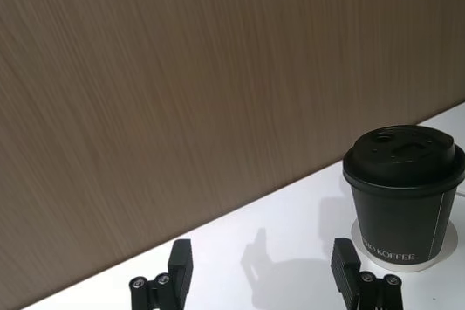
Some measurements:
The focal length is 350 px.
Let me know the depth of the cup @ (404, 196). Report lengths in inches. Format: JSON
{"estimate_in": 8.7}
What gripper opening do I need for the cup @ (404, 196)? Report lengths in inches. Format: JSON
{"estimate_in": 3.2}
